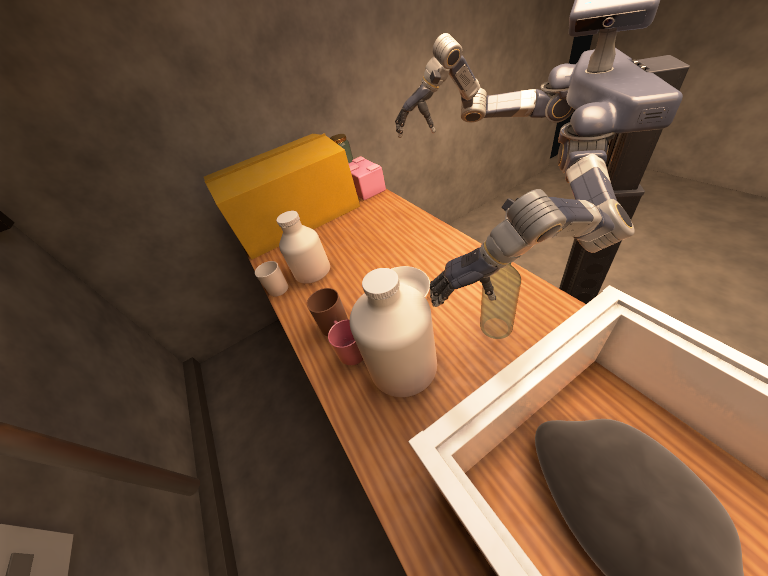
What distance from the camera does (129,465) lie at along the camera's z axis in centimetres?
87.6

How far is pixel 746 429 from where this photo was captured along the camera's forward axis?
54.2 cm

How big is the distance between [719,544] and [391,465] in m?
0.552

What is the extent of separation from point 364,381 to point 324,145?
107.7 centimetres

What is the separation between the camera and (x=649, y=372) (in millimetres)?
651

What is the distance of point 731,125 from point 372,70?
107.61 inches

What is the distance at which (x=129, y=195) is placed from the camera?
1.489 m

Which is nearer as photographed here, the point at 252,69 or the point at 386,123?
the point at 252,69

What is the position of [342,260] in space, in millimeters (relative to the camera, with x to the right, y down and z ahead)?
(-171, -113, 1250)

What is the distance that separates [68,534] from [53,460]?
0.919ft

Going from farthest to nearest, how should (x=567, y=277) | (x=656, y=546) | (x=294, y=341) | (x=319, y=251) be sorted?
(x=567, y=277) → (x=319, y=251) → (x=294, y=341) → (x=656, y=546)

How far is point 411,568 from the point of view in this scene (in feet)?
1.840

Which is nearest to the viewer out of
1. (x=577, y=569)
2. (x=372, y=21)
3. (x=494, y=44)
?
(x=577, y=569)

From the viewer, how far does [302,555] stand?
4.366 feet

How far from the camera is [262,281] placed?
3.631 ft

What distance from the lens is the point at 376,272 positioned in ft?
2.098

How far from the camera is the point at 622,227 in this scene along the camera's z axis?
2.023 ft

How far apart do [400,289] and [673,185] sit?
3275 millimetres

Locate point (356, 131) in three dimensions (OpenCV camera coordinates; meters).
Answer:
(-0.174, -0.989, 1.918)

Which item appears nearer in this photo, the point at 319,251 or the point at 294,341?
the point at 294,341

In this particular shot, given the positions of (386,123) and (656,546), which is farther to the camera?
(386,123)

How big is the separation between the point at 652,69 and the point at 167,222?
206.7 centimetres

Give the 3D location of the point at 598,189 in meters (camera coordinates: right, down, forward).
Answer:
(0.499, -0.229, 0.706)
